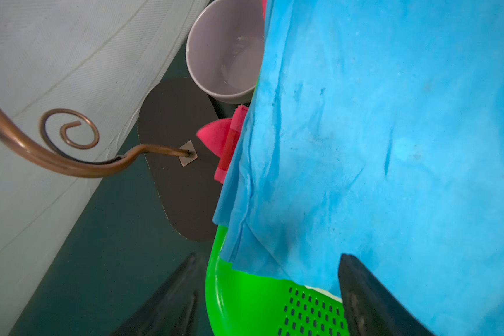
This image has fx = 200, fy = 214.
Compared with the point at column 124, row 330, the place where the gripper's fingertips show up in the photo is higher.
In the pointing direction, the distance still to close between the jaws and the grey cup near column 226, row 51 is 238mm.
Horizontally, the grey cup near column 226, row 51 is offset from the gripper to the left.
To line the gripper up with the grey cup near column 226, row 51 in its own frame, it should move 65mm left and 88mm up.
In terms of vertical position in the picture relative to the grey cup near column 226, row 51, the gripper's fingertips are further down.
